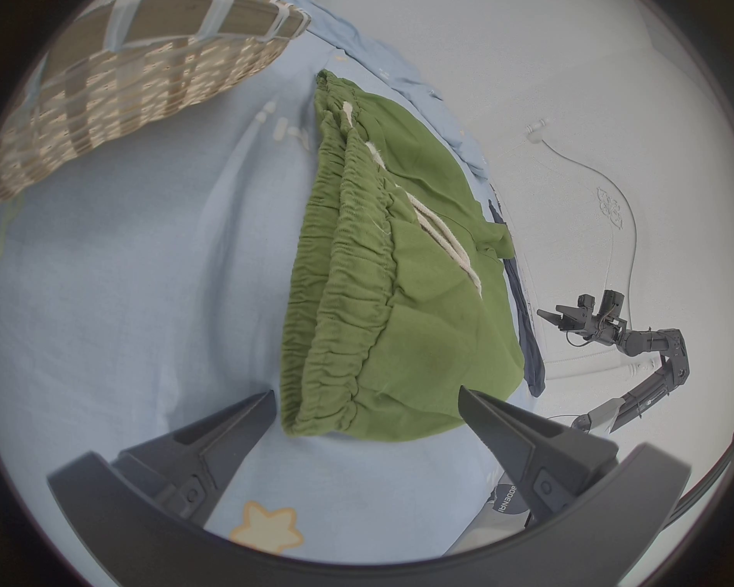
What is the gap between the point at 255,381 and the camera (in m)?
0.074

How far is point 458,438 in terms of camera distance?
156 millimetres

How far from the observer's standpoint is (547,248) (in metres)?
0.742

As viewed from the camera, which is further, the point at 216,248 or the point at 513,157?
the point at 513,157

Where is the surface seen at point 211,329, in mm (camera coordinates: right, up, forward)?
(-63, -15, 68)

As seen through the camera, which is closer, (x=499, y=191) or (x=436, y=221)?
(x=436, y=221)

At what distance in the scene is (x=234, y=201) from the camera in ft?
0.281

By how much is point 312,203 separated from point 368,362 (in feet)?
0.276

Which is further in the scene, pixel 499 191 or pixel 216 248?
pixel 499 191

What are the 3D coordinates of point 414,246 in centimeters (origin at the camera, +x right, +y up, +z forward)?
(2.4, 2.3, 9.8)

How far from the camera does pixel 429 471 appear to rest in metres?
0.121

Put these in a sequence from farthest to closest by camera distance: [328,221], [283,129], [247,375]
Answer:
1. [283,129]
2. [328,221]
3. [247,375]

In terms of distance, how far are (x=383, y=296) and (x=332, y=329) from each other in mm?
25

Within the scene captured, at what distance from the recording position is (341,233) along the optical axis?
0.081m

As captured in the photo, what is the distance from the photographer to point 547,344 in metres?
0.693

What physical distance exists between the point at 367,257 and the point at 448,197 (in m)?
0.186

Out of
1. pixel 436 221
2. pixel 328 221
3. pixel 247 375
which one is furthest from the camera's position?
pixel 436 221

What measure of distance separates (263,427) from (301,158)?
0.530ft

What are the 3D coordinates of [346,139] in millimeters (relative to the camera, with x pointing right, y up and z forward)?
(-14, 105, 116)

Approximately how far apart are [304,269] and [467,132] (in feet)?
3.143

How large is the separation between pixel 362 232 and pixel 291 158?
0.294 ft

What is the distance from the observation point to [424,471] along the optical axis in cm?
11.9

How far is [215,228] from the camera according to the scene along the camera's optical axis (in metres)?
0.077
